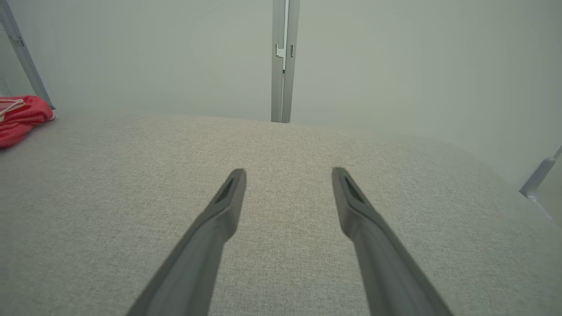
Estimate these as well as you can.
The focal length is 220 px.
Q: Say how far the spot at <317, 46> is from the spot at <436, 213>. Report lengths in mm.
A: My estimate is 565mm.
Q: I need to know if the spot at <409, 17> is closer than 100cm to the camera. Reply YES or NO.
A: YES
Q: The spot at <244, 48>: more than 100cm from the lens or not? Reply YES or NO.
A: NO
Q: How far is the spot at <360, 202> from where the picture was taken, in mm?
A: Roughly 87mm from the viewpoint.
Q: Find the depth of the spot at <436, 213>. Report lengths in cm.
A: The camera is 27.3cm from the spot at <436, 213>.
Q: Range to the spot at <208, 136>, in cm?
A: 39.4cm or so.
